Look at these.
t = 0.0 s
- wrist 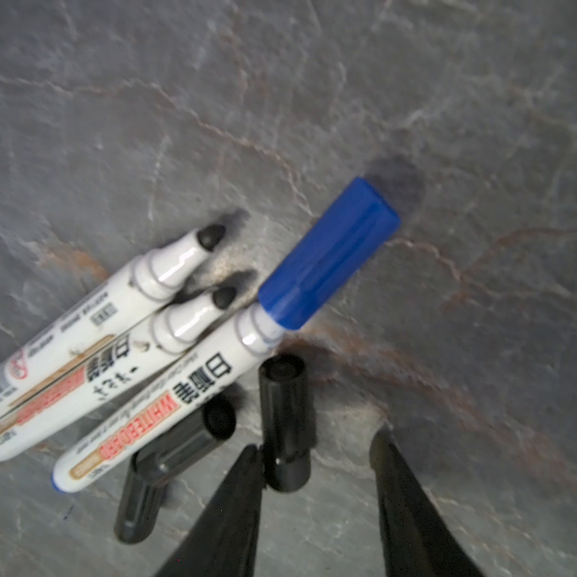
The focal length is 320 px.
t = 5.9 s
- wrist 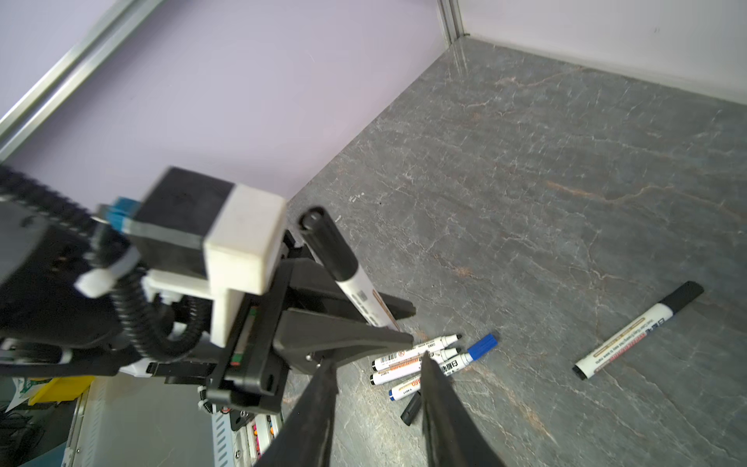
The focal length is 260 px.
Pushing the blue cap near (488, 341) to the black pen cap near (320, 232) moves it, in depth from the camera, closer
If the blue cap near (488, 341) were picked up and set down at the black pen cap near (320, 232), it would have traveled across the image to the left.
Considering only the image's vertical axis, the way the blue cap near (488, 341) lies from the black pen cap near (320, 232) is down.
